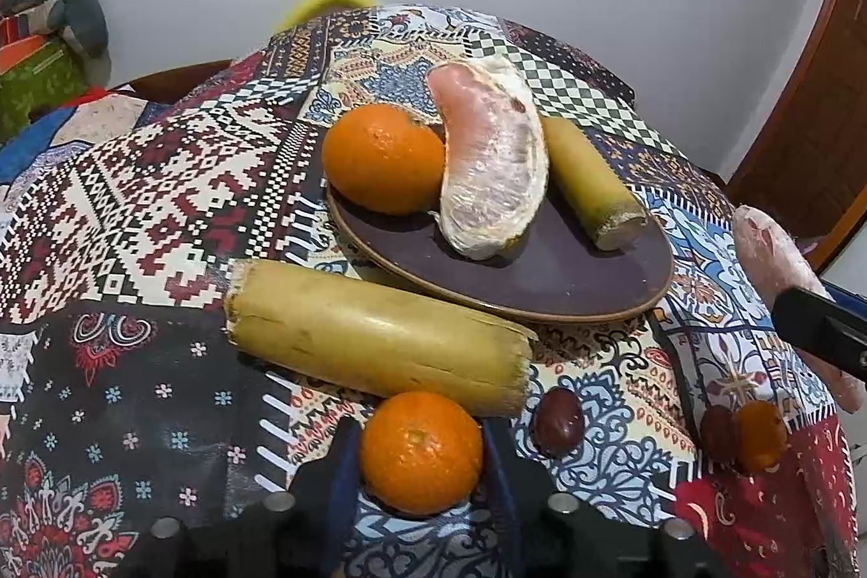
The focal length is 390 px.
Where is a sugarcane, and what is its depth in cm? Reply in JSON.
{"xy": [377, 342], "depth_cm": 12.0}
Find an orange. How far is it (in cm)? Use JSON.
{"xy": [421, 452], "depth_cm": 10.0}
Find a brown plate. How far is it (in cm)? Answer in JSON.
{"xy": [583, 284], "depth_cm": 17.6}
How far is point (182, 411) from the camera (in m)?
0.113
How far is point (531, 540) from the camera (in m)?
0.070
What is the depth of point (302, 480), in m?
0.087
